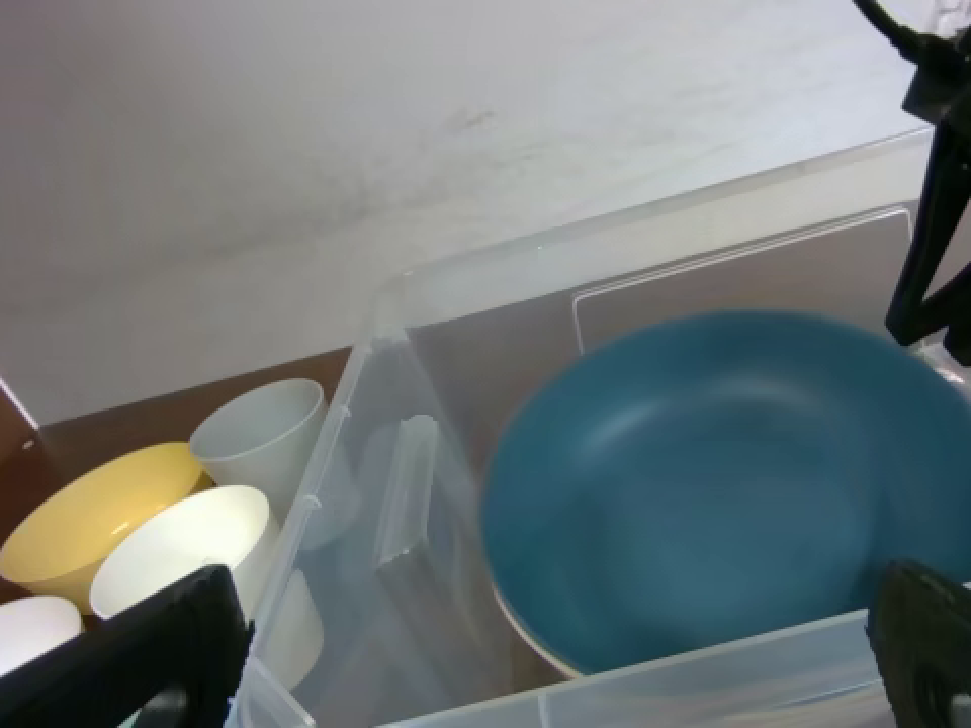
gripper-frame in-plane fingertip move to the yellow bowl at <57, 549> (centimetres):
left by 31.4; down by 20.6
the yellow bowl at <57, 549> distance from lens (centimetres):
40.2
